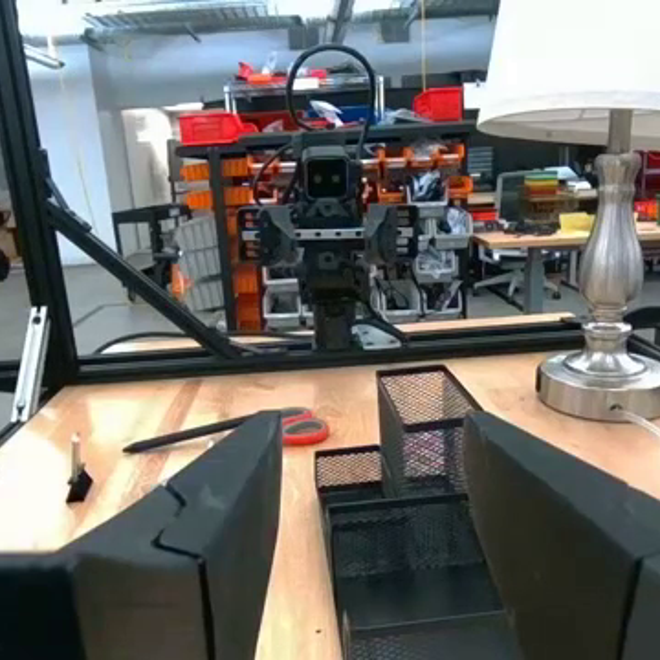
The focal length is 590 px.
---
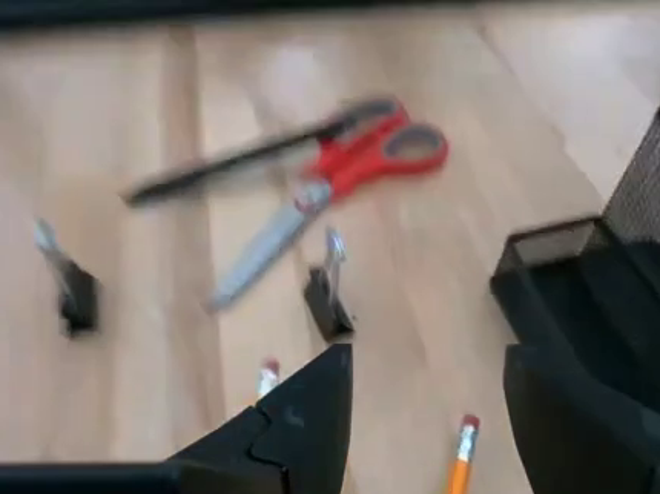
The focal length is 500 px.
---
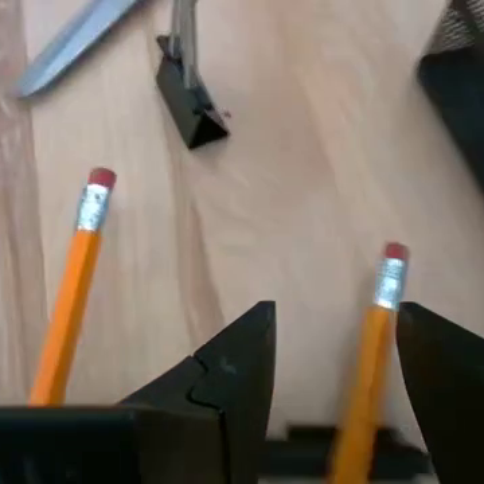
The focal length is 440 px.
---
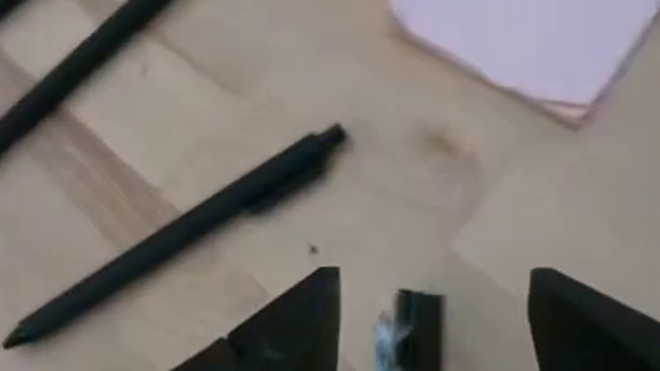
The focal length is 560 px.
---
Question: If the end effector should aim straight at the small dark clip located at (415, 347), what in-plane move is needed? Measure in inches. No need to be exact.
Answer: left by 0 in, then down by 2 in

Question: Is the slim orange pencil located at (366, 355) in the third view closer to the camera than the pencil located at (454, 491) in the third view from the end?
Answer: yes

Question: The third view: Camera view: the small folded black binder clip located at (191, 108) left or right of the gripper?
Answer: left

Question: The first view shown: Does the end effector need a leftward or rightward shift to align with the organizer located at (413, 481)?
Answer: right

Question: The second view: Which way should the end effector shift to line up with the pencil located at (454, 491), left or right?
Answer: right

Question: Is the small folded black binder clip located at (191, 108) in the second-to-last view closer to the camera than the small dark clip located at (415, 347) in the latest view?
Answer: yes

